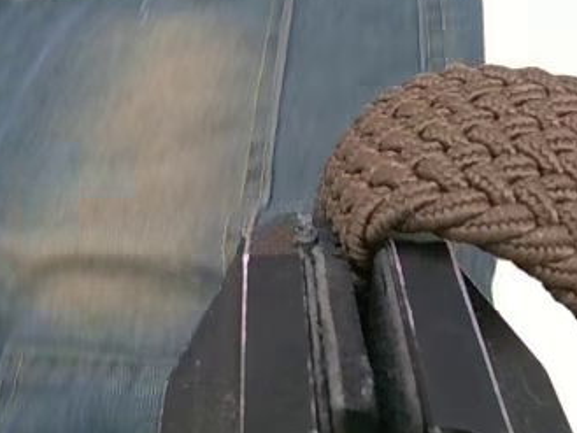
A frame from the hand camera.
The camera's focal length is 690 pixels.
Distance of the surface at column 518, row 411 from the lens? Roughly 2.4 in from the viewpoint.
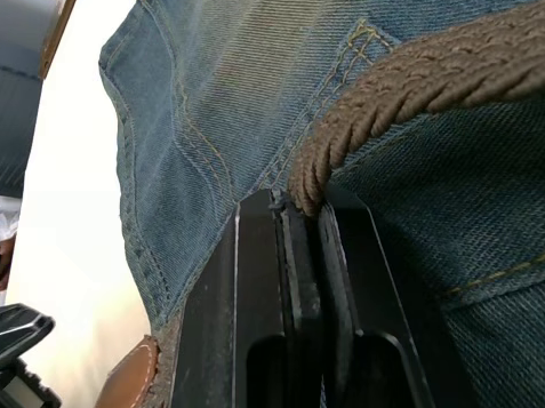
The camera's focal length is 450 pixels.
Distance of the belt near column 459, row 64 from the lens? Roughly 2.6 in from the viewpoint.
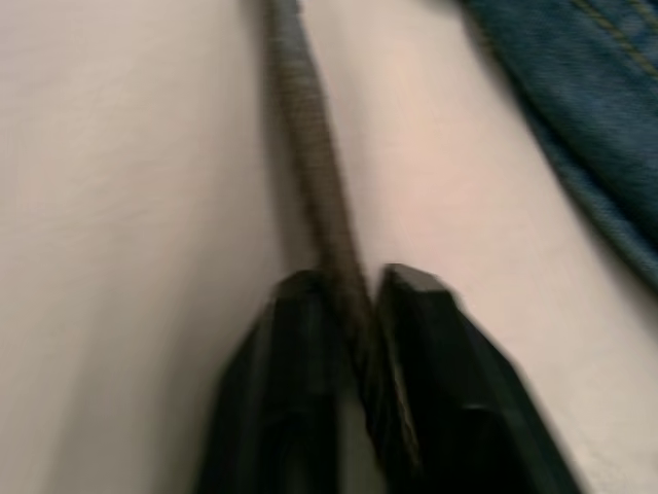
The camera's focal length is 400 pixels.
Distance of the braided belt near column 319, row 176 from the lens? Roughly 3.8 in from the viewpoint.
